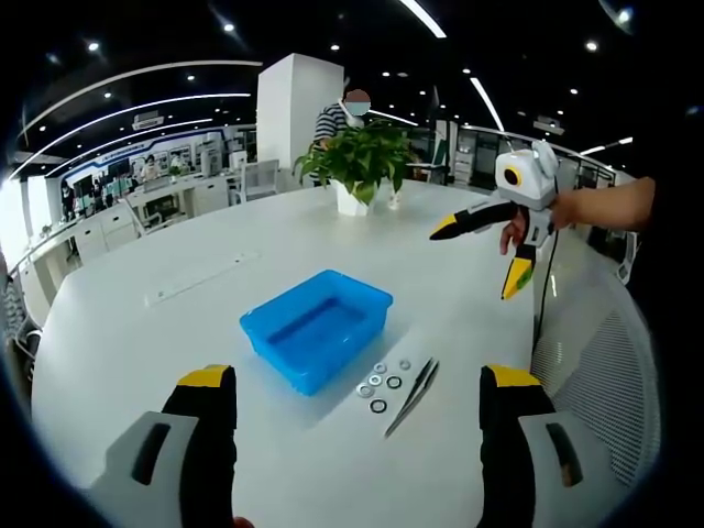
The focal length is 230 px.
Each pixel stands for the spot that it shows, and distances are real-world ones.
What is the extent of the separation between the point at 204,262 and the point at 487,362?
1.978 feet

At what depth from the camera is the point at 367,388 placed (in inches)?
9.17

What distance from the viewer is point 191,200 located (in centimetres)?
215.0

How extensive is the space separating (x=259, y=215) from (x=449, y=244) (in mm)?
679

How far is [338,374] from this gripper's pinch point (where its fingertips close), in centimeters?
15.3

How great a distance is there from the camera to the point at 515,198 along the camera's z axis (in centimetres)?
23.9

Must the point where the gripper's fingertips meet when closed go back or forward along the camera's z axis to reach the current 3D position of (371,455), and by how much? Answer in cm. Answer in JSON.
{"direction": "forward", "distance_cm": 4.5}

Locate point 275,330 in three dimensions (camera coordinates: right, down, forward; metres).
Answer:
(-0.111, 0.090, 0.297)

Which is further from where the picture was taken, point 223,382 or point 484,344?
point 484,344

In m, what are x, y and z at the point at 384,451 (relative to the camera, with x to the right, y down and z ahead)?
(0.026, 0.175, 0.165)

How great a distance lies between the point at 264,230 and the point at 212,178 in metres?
2.110

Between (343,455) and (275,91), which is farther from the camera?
(275,91)

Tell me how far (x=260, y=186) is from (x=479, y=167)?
5.359m

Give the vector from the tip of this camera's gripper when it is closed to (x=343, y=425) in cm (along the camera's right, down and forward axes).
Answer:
(-1.6, 10.1, 7.6)

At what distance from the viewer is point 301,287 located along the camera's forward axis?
0.323m

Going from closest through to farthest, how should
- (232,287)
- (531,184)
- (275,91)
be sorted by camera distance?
(531,184), (232,287), (275,91)

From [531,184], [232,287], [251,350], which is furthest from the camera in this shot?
[232,287]

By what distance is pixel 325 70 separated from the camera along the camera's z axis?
264.9cm

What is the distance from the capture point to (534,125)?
141.86 inches

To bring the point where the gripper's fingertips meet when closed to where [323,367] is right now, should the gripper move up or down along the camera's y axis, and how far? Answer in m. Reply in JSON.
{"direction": "down", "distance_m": 0.047}

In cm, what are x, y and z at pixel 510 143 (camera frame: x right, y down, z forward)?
(392.8, -308.4, 435.8)

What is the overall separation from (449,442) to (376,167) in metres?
0.694

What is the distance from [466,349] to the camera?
28.1 cm

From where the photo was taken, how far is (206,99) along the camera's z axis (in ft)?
10.945

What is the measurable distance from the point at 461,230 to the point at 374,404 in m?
0.239

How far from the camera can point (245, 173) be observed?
2.127m

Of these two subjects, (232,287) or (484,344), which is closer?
(484,344)
